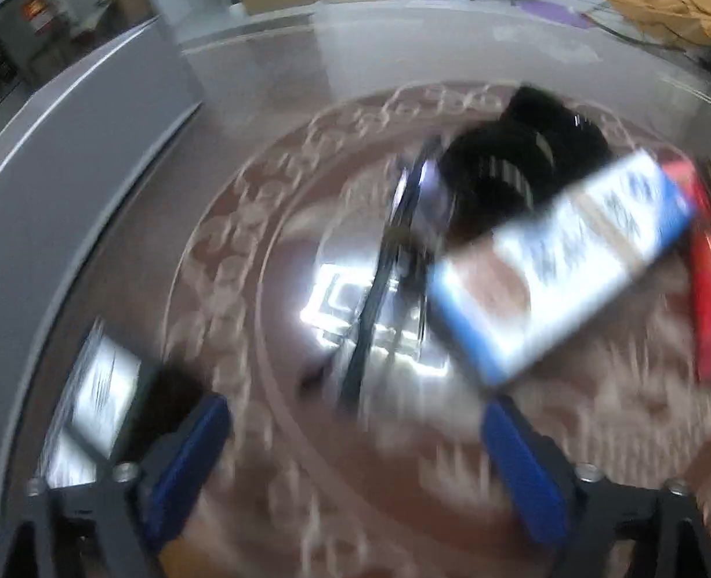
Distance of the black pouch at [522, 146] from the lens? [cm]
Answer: 12.9
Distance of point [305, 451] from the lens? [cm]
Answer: 13.0
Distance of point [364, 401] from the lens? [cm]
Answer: 13.6
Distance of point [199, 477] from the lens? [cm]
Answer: 8.5
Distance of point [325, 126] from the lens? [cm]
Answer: 23.0
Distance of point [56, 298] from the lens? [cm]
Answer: 18.7
